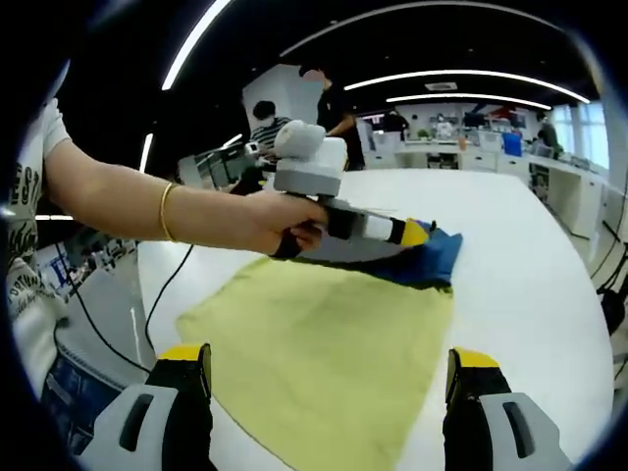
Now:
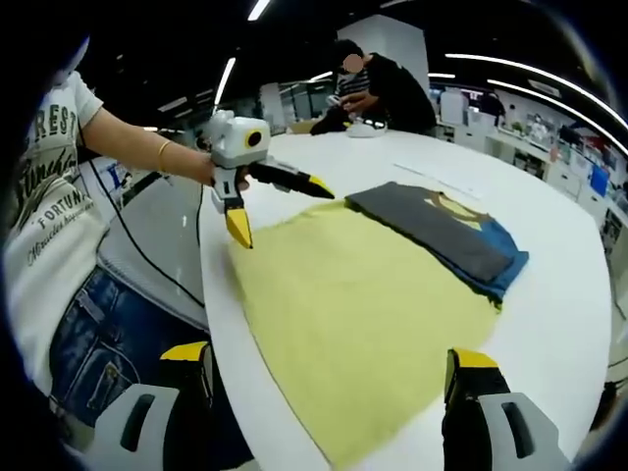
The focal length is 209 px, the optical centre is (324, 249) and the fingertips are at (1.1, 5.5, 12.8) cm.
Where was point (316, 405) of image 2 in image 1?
[303, 449]
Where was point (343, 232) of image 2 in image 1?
[279, 281]
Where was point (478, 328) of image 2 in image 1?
[435, 318]
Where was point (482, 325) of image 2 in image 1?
[438, 314]
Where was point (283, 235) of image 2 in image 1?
[221, 303]
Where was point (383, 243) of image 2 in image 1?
[317, 280]
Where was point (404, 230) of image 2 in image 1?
[334, 261]
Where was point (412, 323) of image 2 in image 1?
[368, 340]
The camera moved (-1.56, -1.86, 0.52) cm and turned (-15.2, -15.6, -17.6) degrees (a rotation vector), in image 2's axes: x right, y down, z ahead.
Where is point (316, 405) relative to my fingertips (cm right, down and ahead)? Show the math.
In image 1: (303, 449)
Lens distortion: too large to triangulate
Estimated depth ≈ 14.7 cm
Right of the camera ≈ -0.7 cm
Down from the camera ≈ 13.8 cm
From the fingertips = (right, down, depth) - fingertips = (-0.7, 13.8, 14.7) - (1.1, 5.5, 12.8) = (-1.8, 8.3, 1.9) cm
Between the fingers? no
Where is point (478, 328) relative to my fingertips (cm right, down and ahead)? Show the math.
In image 1: (435, 318)
Lens distortion: too large to triangulate
Estimated depth ≈ 16.8 cm
Right of the camera ≈ 16.6 cm
Down from the camera ≈ 8.4 cm
From the fingertips = (right, down, depth) - fingertips = (16.6, 8.4, 16.8) - (1.1, 5.5, 12.8) = (15.5, 2.9, 4.0) cm
Between the fingers? no
